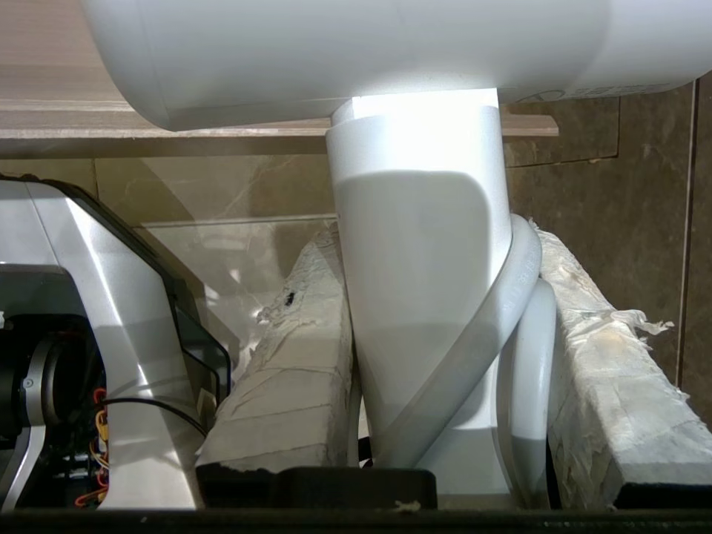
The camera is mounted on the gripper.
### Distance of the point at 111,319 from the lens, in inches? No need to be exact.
Around 21in.

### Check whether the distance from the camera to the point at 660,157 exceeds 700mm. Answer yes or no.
No

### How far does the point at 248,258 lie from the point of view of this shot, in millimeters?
I'd estimate 779mm.

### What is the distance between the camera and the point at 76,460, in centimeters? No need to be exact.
Maybe 61cm.

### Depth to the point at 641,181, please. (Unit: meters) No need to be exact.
0.41m or so.

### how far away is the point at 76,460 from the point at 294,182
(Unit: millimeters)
Somewhere around 471mm.

